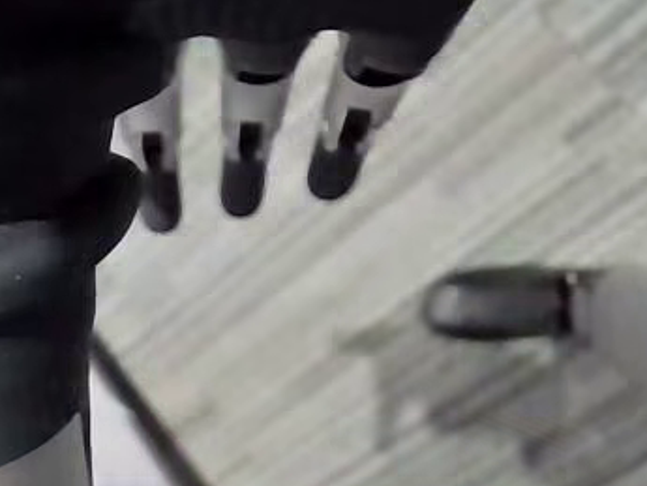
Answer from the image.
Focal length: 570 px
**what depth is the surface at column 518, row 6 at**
Roughly 57.9 cm.

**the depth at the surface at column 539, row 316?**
That's 53.8 cm.

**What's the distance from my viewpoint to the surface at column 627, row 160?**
55.9 cm or so.

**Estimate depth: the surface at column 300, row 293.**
Close to 60.1 cm.

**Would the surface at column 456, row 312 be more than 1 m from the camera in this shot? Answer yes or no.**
No.

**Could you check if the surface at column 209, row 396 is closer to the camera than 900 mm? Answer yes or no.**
Yes.

